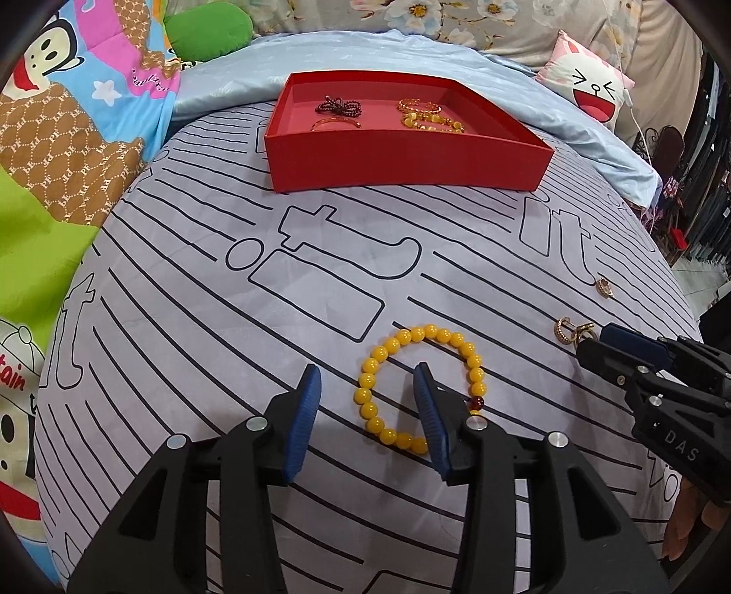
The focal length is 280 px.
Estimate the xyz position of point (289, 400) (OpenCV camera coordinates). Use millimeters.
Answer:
(-26, 35, 90)

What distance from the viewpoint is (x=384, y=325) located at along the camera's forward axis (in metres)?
0.144

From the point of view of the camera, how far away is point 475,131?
0.296 meters

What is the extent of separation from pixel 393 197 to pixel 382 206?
0.045ft

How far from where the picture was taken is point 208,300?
5.67 inches

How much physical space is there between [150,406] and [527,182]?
32.8cm

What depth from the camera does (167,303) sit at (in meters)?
0.141

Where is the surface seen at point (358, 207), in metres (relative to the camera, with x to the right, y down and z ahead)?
(-0.005, -0.064, 0.192)

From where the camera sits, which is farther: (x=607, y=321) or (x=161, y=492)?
(x=607, y=321)

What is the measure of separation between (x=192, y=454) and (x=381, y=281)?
0.127 meters

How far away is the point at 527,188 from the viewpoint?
0.723 feet

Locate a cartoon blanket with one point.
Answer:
(68, 136)

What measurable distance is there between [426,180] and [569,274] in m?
0.135

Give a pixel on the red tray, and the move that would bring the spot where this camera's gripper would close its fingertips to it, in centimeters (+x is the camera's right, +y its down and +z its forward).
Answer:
[402, 155], offset (2.7, -13.8, 5.3)

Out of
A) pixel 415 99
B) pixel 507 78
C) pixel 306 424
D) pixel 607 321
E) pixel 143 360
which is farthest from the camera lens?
pixel 507 78

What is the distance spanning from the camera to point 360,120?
28.4cm

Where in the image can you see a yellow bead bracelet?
(378,354)

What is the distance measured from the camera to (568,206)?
8.90 inches

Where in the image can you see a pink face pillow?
(589, 92)

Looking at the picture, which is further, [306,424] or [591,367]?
[591,367]

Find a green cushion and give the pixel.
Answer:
(205, 30)

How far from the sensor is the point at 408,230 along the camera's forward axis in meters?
0.182
